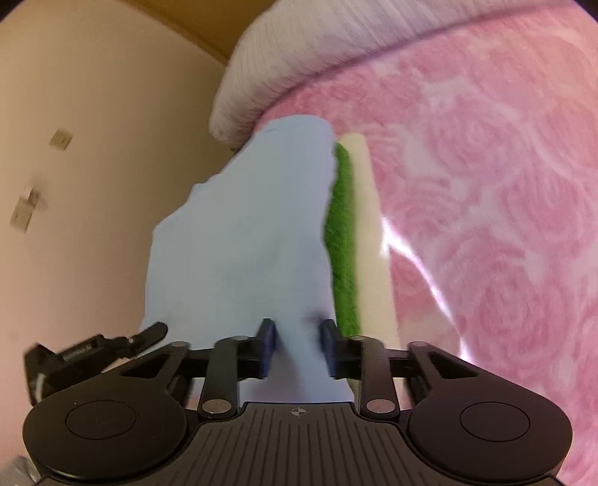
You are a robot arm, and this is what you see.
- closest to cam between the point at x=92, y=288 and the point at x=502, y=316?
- The point at x=502, y=316, it seems.
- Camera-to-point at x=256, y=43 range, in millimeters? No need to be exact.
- 439 millimetres from the camera.
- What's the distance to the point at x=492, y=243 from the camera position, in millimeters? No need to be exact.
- I'd say 181 millimetres.
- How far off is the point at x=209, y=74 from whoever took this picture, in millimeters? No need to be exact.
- About 1633 millimetres.
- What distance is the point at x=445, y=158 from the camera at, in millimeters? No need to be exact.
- Close to 229 millimetres.
